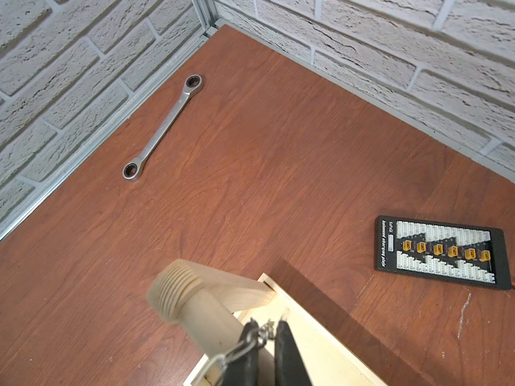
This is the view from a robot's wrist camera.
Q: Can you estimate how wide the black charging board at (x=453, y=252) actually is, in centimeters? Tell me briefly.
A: The black charging board at (x=453, y=252) is approximately 6.8cm in width.
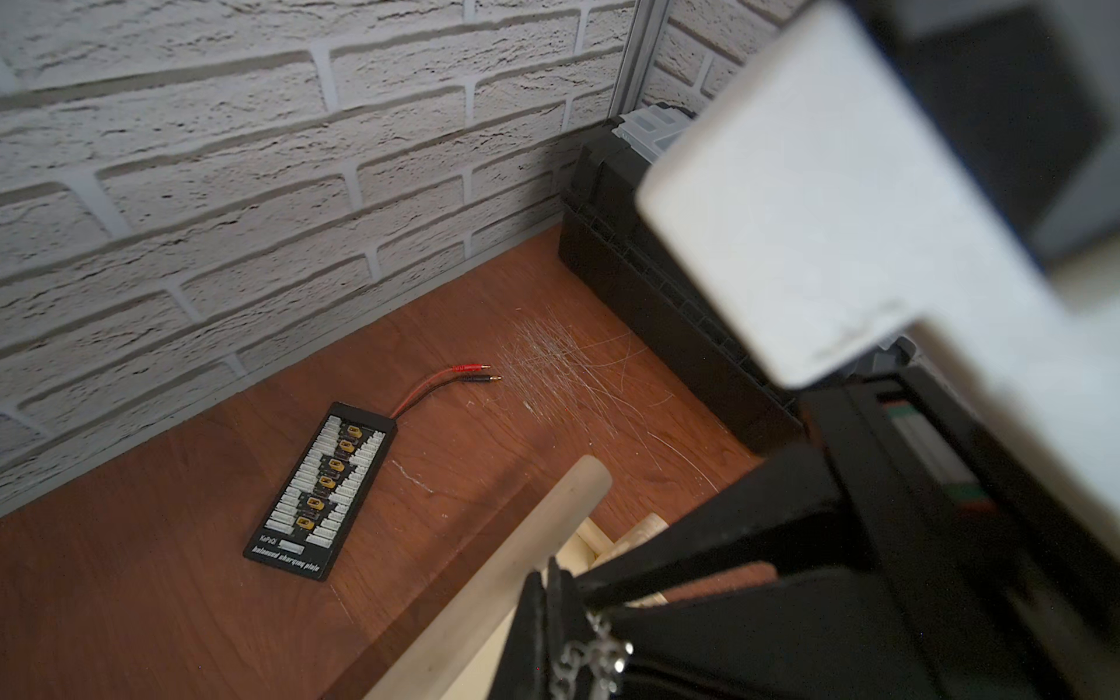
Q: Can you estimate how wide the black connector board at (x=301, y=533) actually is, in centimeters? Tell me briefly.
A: The black connector board at (x=301, y=533) is approximately 7.2cm in width.
